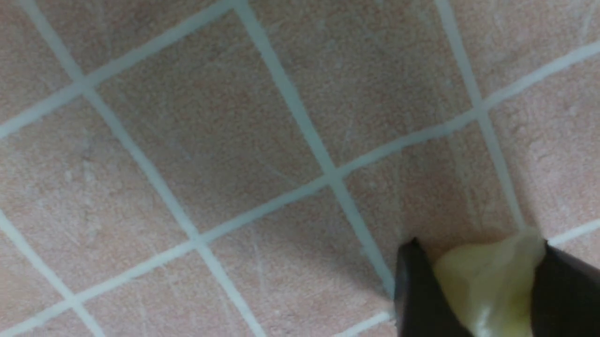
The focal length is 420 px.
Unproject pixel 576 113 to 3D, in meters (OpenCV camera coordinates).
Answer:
(0.068, -0.016, 0.108)

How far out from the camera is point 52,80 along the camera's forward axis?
3.99 inches

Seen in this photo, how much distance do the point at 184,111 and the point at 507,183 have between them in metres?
0.086

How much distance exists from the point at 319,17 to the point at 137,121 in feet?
0.168

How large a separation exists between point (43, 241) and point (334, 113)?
0.085m

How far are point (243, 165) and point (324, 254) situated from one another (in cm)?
3.5

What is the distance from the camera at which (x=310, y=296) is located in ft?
0.416

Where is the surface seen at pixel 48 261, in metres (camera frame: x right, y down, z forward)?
(-0.071, 0.023, 0.117)

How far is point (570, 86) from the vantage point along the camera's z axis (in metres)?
0.106

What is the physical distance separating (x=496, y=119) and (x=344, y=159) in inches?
1.55

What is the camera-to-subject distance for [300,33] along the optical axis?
100 mm

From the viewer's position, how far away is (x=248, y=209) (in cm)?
11.6

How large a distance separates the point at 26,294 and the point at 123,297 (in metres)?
0.027

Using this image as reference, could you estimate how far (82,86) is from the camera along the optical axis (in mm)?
102

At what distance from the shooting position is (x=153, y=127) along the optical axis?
0.107 meters

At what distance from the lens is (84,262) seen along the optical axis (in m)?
0.118

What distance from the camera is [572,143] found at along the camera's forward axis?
4.36 inches

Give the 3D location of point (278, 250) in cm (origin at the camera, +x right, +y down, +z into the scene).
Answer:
(-0.9, 2.1, 12.1)

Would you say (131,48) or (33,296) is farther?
(33,296)
